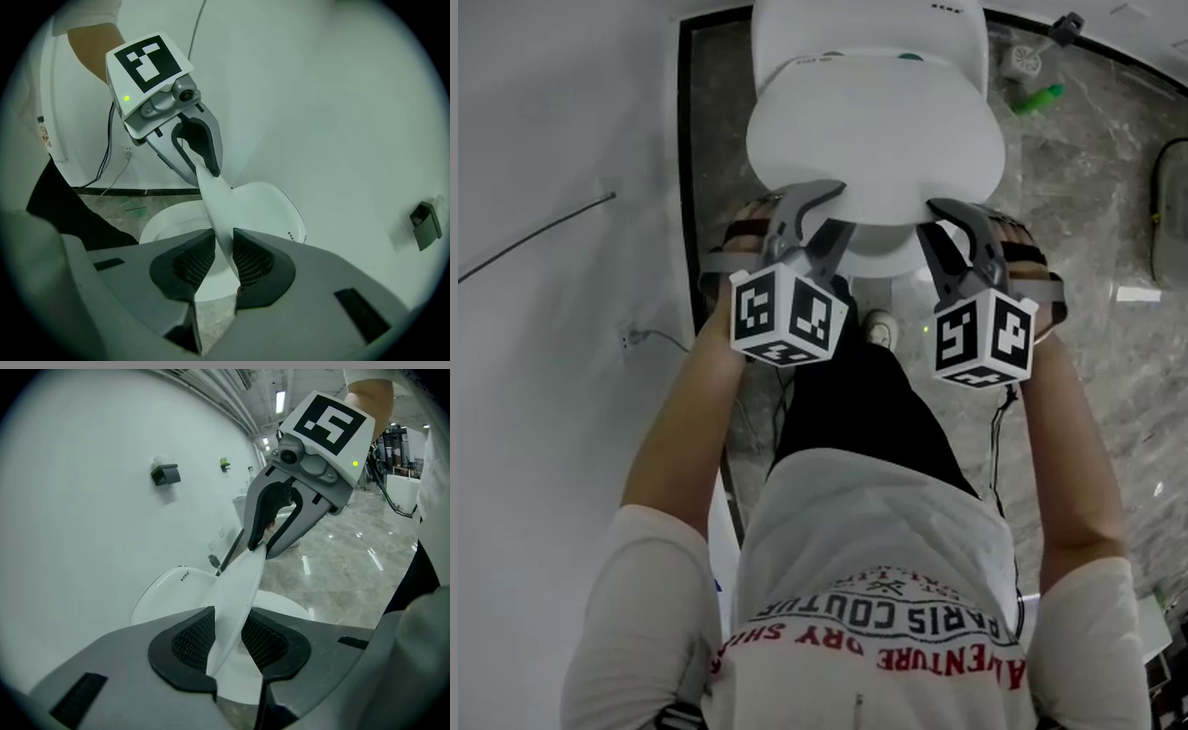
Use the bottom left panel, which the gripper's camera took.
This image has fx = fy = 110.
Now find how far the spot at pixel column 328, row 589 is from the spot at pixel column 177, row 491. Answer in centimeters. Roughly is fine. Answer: 139
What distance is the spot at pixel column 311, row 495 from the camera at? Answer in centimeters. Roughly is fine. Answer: 10
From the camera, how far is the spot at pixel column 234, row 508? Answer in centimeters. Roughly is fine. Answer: 171
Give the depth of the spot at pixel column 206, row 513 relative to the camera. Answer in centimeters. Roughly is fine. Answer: 111
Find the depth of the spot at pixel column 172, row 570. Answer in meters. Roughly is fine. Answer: 0.45
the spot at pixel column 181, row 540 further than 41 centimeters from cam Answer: Yes.
